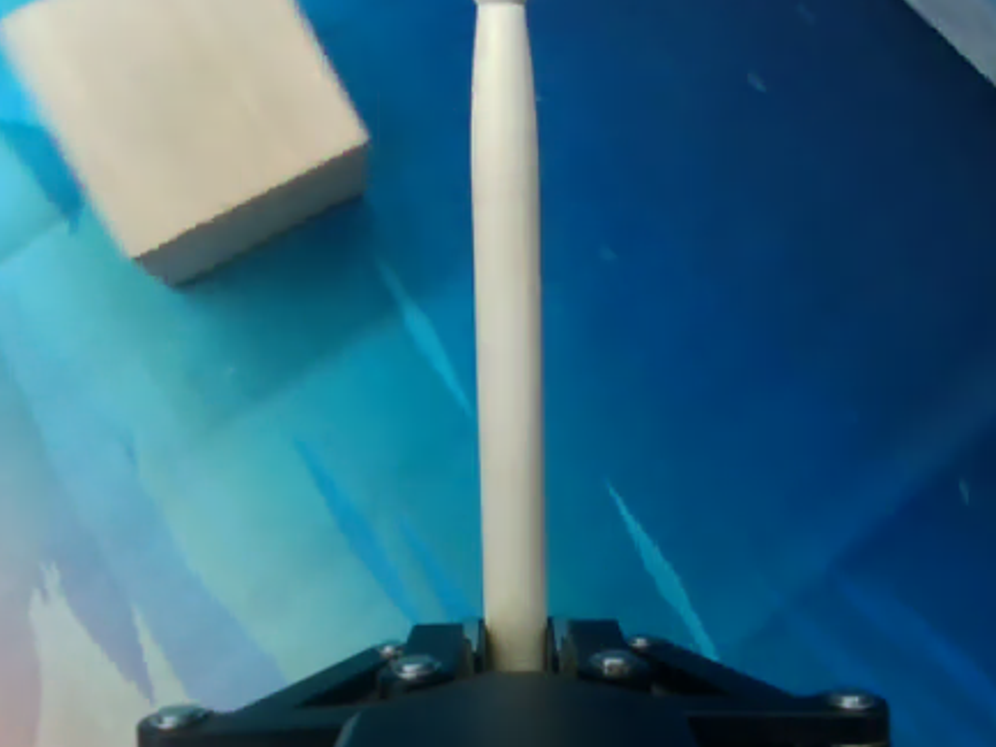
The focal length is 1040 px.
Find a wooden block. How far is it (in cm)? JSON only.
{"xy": [166, 56], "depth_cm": 23.4}
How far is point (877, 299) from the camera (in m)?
0.313
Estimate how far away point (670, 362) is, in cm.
30.7
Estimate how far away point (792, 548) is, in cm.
31.2
